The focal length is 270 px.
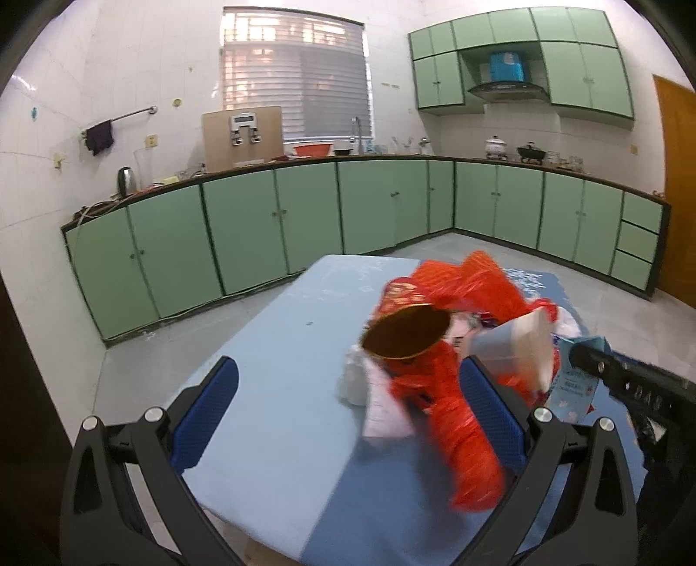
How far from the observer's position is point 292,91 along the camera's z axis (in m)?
1.74

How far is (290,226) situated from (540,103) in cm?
268.7

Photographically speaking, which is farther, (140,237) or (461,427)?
(140,237)

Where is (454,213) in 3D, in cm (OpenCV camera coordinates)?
(107.9, -74.9, 254.7)

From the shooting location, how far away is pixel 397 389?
8.98 inches

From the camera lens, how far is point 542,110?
5.548 ft

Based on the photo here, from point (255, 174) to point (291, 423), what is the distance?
4.751 feet

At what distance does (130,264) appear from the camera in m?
1.08

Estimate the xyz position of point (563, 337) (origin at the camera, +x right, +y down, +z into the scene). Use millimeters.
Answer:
(288, 70, 270)

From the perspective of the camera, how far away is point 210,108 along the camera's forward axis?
1.41 m

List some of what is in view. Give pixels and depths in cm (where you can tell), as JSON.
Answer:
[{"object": "brown-lined paper cup", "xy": [407, 333], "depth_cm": 24.4}, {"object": "white cup", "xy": [513, 348]}, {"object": "blue-covered table", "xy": [261, 348], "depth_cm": 35.1}]

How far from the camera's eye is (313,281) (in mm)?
534

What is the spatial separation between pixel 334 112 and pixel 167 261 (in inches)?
71.87

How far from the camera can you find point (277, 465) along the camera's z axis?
0.634 feet

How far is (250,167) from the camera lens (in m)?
1.34

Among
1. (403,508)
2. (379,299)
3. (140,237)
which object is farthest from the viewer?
(140,237)

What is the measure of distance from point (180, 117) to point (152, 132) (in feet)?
0.74

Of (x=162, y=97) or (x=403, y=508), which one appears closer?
(x=403, y=508)
